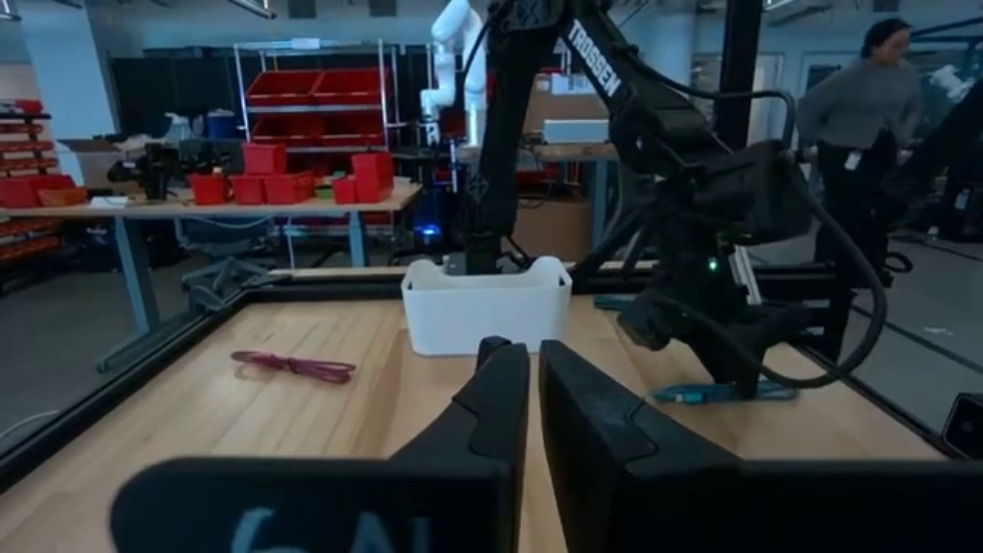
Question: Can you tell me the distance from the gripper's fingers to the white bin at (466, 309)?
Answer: 44.2 centimetres.

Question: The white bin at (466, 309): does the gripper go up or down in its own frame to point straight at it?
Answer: Down.

